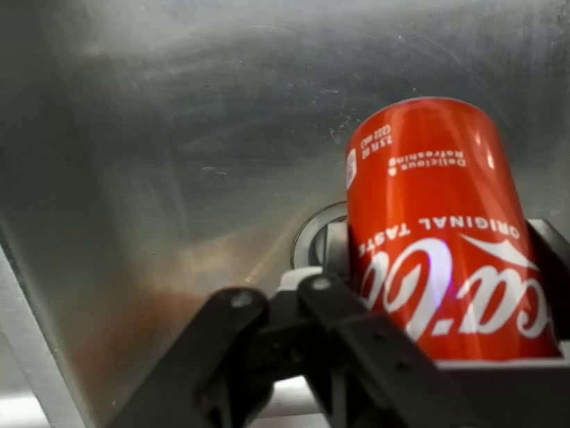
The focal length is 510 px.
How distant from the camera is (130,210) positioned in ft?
1.27

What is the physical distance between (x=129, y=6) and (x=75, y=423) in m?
0.26

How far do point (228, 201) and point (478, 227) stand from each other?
27.1 centimetres

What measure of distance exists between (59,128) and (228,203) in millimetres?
120

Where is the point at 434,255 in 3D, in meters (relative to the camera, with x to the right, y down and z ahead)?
(0.039, 0.011, 0.129)

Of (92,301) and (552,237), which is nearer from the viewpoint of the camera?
(552,237)

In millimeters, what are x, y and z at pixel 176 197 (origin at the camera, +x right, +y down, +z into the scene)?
(-79, -12, 388)

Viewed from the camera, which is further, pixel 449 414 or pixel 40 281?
pixel 40 281

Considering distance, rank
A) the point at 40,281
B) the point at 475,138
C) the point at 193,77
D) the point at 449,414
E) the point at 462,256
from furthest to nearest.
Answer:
the point at 193,77 → the point at 40,281 → the point at 475,138 → the point at 462,256 → the point at 449,414

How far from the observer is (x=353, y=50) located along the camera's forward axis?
0.33m

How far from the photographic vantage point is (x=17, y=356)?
31.0 cm

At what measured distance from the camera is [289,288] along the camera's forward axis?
0.13 m

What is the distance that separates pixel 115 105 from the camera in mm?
358

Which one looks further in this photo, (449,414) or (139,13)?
(139,13)

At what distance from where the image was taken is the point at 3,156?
0.925 feet

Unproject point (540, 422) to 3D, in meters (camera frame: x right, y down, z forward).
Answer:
(0.042, 0.034, 0.081)

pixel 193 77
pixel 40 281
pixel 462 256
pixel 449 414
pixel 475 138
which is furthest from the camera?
pixel 193 77

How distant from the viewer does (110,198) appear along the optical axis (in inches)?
14.76

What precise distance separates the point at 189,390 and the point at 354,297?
4.2cm

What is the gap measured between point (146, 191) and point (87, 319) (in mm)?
97

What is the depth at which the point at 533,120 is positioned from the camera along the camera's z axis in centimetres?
33.4

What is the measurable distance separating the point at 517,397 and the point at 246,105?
0.967ft

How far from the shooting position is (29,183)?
11.75 inches
